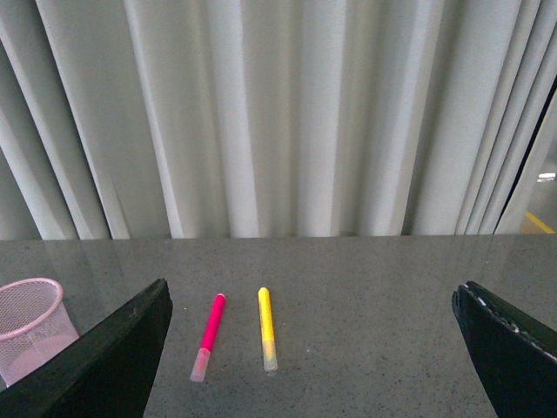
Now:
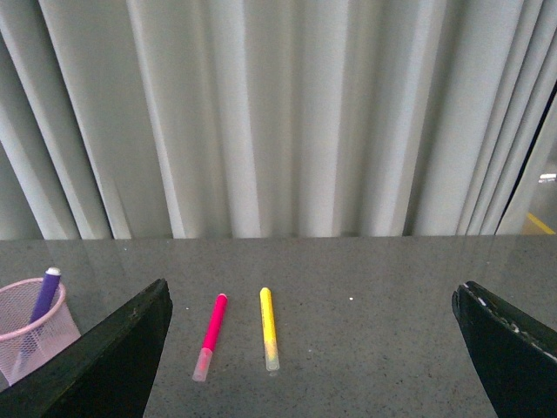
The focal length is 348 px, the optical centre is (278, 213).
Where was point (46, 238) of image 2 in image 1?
[44, 238]
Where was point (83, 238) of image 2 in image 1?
[82, 238]
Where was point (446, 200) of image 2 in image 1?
[444, 199]
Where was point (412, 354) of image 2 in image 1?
[410, 354]
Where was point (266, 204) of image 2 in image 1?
[265, 203]
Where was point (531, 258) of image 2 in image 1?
[530, 257]
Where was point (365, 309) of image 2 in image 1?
[364, 309]
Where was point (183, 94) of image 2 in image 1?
[180, 94]
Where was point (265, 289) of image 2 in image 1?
[263, 289]
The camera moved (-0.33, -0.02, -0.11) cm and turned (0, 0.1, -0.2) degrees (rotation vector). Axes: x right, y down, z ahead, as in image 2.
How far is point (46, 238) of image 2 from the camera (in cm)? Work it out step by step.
In image 1: (44, 238)
Lens distortion: small
Without the rotation = (44, 238) rotated by (0, -0.1, 0.2) degrees = (43, 237)
Parallax in x = 43 - 46 = -3 px, too small to triangulate
Estimated depth ~ 68.0 cm
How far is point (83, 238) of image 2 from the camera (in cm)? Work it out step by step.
In image 1: (82, 238)
Lens distortion: small
Without the rotation = (82, 238) rotated by (0, -0.1, 0.2) degrees = (81, 237)
Parallax in x = 81 - 83 = -2 px, too small to triangulate
Estimated depth ~ 67.8 cm
